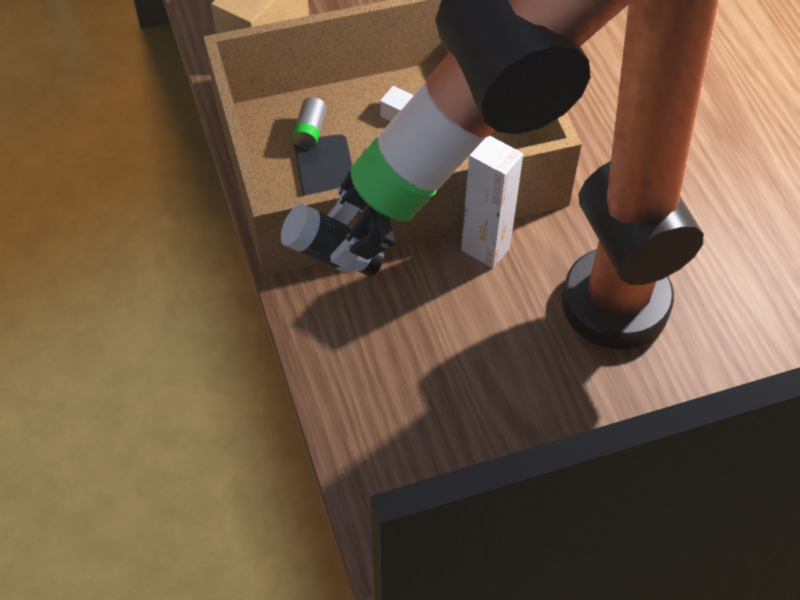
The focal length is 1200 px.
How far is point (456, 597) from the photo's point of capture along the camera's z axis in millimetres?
924

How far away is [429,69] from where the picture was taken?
1658mm

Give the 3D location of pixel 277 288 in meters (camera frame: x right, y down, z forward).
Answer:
(-0.149, -0.014, 1.459)

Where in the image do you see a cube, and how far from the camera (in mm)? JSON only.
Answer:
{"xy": [394, 102], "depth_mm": 1582}

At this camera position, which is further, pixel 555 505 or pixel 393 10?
pixel 393 10

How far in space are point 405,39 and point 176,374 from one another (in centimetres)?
99.3

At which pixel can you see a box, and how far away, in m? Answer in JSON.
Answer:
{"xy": [490, 200], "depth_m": 1.377}

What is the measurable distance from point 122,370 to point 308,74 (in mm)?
957

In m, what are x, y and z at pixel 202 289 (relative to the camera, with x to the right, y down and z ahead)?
(-0.405, -0.022, 2.460)

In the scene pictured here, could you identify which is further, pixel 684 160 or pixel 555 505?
pixel 684 160

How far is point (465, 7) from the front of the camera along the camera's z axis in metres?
0.999

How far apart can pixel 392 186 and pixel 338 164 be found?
0.499m

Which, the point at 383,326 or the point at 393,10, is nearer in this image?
the point at 383,326

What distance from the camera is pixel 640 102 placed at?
1099 mm

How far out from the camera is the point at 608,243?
1.281m

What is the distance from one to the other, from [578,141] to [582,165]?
138 mm

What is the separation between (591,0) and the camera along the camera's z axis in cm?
95.1

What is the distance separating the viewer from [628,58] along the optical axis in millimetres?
1072

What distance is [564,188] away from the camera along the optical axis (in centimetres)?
149.7
